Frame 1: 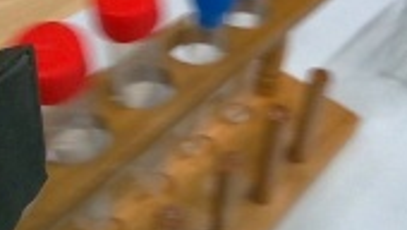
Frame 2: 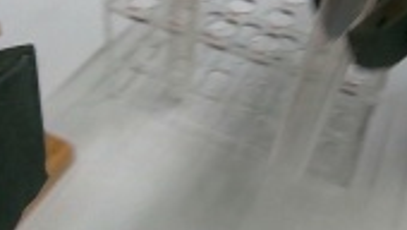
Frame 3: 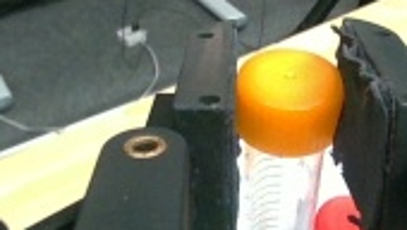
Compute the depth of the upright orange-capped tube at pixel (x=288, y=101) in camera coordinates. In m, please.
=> 0.09
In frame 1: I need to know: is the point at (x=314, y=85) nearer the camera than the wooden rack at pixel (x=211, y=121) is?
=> yes
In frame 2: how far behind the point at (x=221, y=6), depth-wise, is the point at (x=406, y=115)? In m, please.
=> 0.05
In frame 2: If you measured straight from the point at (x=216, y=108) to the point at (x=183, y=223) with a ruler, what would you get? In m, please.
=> 0.08
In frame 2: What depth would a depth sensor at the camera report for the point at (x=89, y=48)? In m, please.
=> 0.36
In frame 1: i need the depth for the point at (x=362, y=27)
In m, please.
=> 0.35
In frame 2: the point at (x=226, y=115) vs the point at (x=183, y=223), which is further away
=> point at (x=226, y=115)
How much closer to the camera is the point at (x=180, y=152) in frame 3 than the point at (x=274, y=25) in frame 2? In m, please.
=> 0.21
